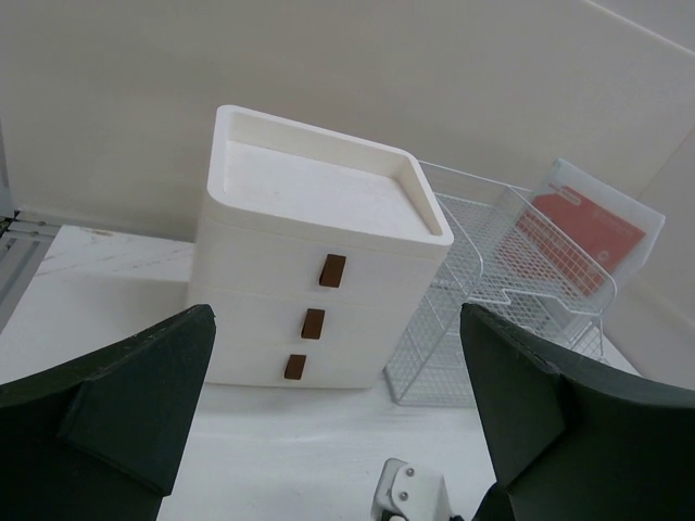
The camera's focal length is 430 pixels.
the spot at x=616, y=396 z distance from camera (centimetres) = 6.5
the spot at x=60, y=481 z distance from camera (centimetres) = 7.2
farther from viewpoint the spot at x=303, y=237 vs the spot at x=539, y=271 = spot at x=539, y=271
